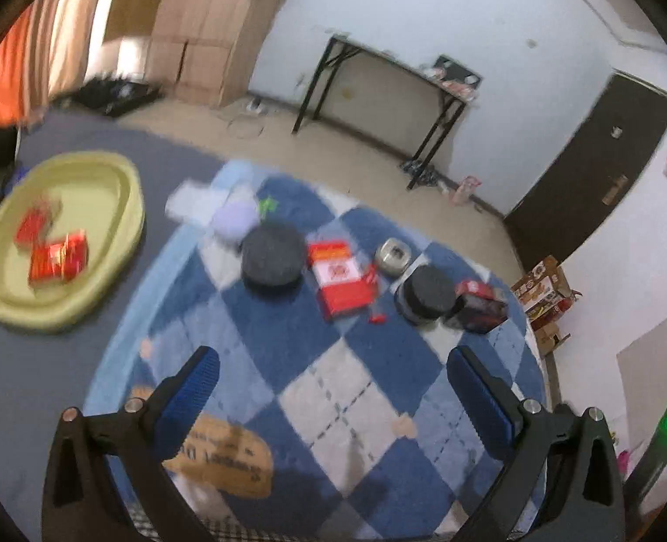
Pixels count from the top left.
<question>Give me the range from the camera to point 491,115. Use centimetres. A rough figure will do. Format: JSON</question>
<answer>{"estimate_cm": 151}</answer>
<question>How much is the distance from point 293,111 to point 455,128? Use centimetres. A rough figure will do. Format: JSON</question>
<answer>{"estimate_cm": 124}</answer>
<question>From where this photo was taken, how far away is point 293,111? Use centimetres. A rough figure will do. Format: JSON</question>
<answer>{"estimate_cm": 178}</answer>
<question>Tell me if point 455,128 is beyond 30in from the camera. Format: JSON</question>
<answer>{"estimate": true}</answer>
